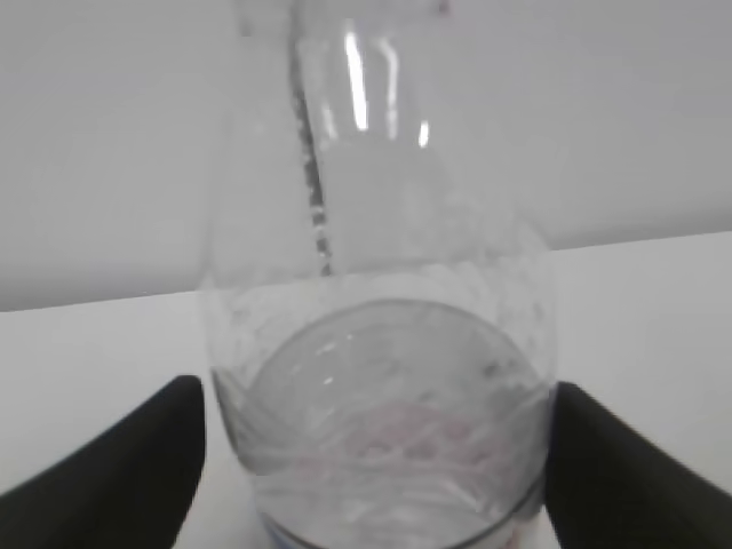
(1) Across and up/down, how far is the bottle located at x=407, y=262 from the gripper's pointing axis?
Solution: right by 2.5 cm, down by 7.4 cm
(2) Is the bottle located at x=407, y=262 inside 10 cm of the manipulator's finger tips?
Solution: no
